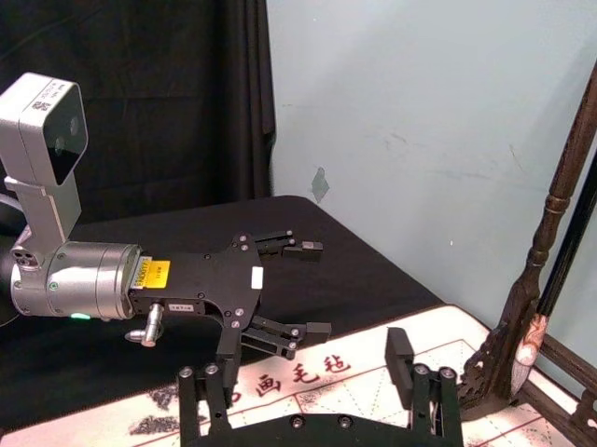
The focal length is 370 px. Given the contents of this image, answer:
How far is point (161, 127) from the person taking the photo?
762 mm

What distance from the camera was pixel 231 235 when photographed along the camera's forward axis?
0.613 m

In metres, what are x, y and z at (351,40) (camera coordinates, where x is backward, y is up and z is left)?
(-0.544, 0.273, -0.082)

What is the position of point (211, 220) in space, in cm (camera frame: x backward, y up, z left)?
(-65.9, 0.6, 15.2)

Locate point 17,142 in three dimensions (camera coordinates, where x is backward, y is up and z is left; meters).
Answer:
(-0.165, 0.037, 0.127)

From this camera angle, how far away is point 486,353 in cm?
28.1

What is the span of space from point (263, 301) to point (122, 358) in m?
0.167

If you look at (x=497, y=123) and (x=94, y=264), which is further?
(x=497, y=123)

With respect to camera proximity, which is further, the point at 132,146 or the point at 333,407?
the point at 132,146

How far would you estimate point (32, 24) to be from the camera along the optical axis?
60.0 cm

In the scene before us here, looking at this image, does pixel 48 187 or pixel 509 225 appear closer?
pixel 48 187

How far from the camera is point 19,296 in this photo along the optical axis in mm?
247

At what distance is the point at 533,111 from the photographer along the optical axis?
13.08 inches

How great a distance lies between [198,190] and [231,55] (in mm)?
304

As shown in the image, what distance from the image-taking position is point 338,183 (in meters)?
0.647

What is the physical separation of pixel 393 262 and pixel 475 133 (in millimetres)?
222

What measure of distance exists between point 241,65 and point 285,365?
618 mm

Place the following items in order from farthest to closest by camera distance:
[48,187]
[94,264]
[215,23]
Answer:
[215,23] > [94,264] > [48,187]

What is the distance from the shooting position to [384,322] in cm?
41.9

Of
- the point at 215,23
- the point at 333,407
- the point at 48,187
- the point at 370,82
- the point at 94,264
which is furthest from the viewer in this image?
the point at 215,23

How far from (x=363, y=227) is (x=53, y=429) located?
1.512ft

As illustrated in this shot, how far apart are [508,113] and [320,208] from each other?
40.4 centimetres

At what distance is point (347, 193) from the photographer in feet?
2.049
